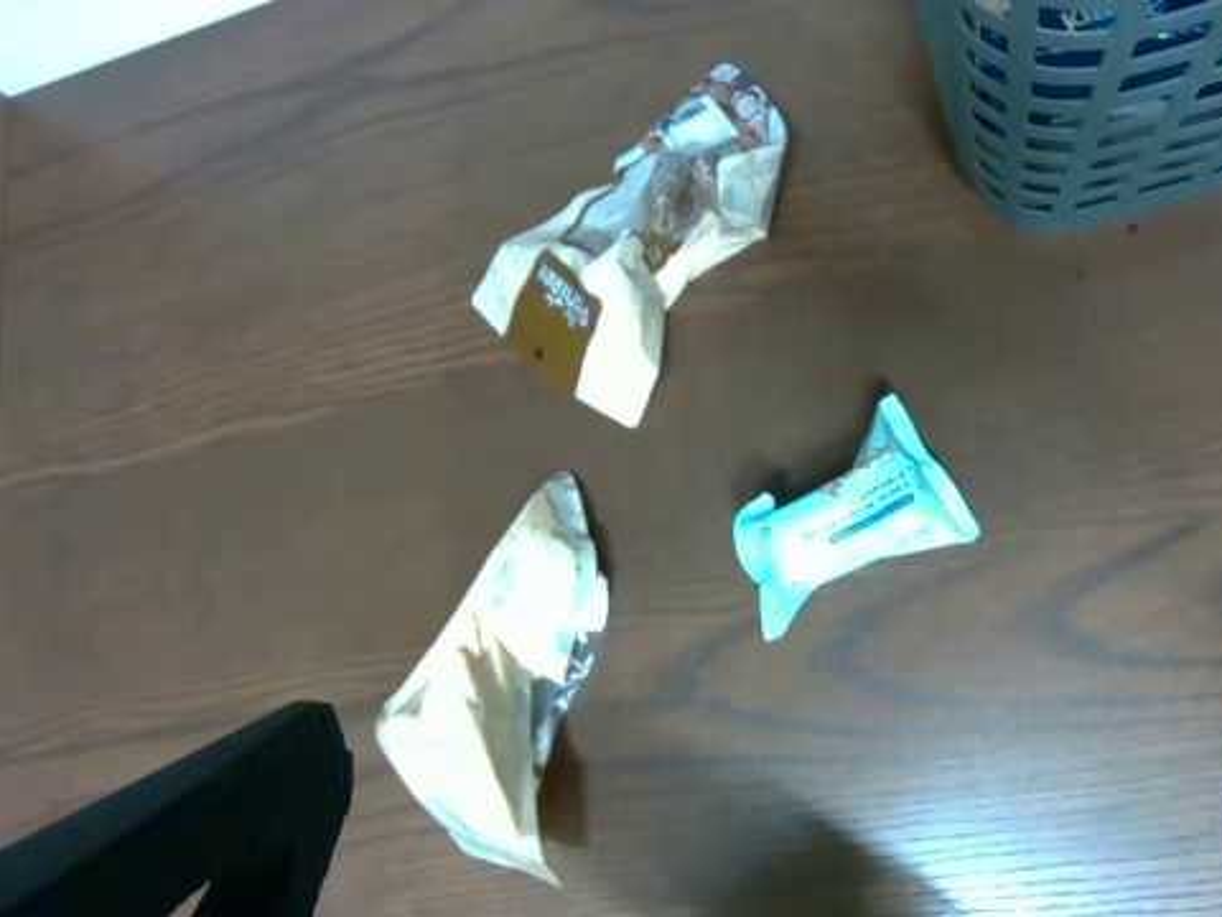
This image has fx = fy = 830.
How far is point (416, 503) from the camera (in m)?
0.522
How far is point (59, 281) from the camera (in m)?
0.628
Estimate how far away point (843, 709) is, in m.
0.440
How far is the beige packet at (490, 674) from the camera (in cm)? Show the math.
Physical span ≈ 17.7 cm
Edges: (460, 845), (520, 512)
Span in pixels = √((520 − 460)² + (845 − 512)²) = 338 px
Depth = focal length × physical span / span in pixels = 830 × 17.7 / 338 = 43.5 cm
